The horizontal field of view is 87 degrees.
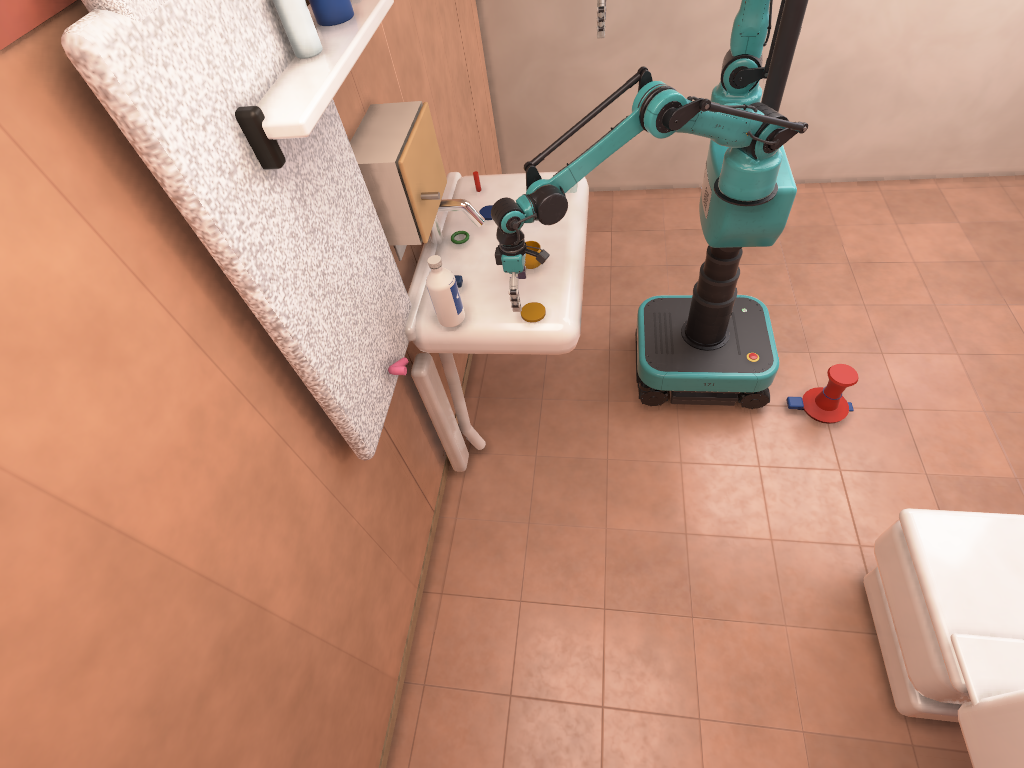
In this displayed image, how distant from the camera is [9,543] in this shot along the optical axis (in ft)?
2.011

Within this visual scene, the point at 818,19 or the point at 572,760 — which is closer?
the point at 572,760

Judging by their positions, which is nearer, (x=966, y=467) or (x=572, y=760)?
(x=572, y=760)

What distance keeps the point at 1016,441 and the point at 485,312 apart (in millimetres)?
2142

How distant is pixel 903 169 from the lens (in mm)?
3035

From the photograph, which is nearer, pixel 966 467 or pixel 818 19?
pixel 966 467

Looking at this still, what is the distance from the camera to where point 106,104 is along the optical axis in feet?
2.160

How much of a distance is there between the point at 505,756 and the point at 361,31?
1976 mm

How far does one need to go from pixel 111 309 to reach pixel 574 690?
1.695 meters

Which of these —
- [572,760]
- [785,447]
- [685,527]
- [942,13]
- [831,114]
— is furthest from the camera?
[831,114]

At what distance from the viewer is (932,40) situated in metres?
2.527

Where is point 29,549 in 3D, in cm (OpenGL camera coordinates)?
(-57.0, -19.5, -63.4)

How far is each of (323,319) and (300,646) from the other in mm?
739

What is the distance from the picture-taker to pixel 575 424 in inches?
93.63

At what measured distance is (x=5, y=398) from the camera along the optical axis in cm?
60.5

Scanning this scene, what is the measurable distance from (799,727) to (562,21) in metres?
3.071

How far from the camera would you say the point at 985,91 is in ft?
8.766

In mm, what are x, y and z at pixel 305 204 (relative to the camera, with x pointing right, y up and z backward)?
(-400, 348, -1041)

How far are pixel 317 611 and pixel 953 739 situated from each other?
72.84 inches

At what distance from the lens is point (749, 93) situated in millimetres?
1622

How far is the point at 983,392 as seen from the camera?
7.300ft

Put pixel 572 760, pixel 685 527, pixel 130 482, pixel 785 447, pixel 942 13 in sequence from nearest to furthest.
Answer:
pixel 130 482
pixel 572 760
pixel 685 527
pixel 785 447
pixel 942 13

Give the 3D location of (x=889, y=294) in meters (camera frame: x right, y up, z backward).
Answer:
(1.823, 0.432, -2.595)
